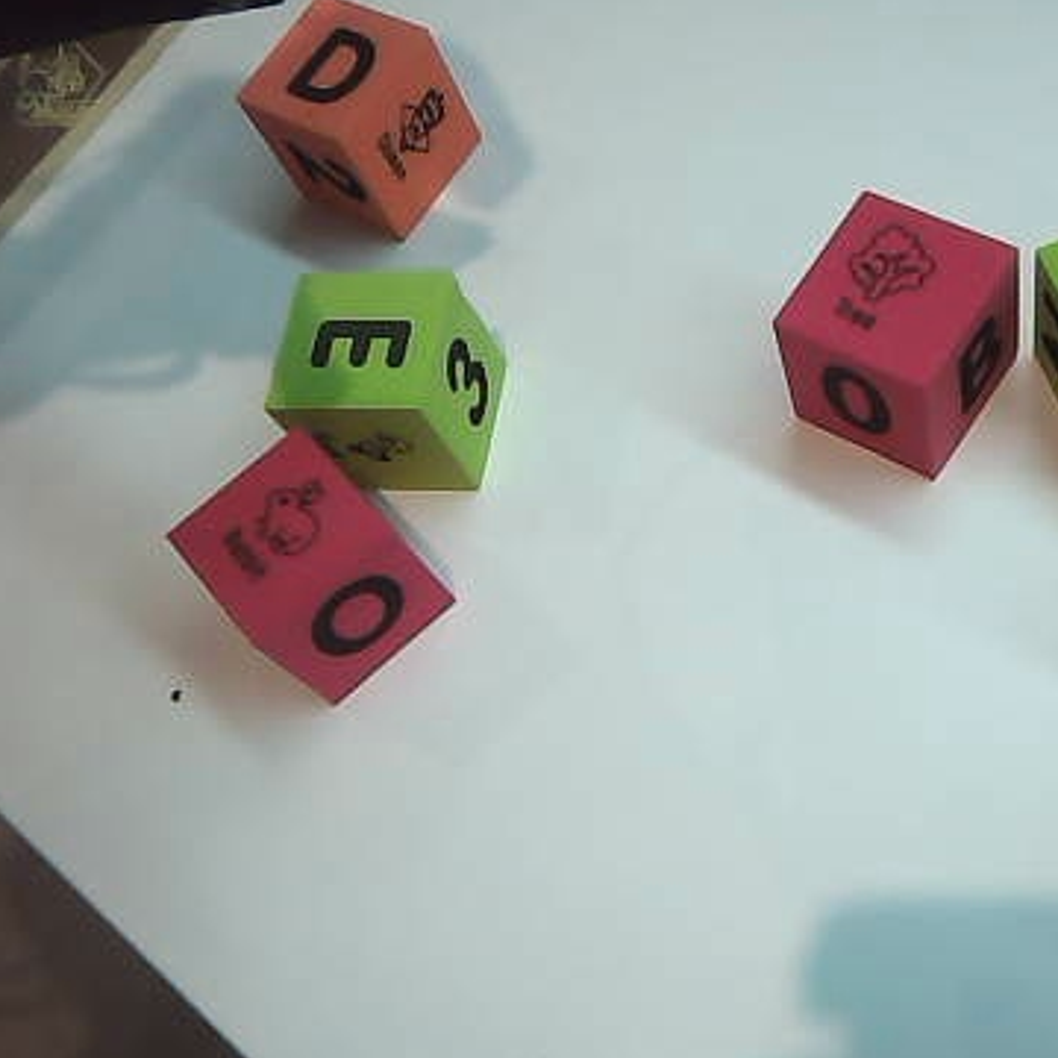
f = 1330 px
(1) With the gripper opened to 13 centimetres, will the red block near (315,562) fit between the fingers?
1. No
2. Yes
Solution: 2.
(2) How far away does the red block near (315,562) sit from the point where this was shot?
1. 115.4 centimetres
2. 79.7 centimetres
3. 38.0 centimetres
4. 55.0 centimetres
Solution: 3.
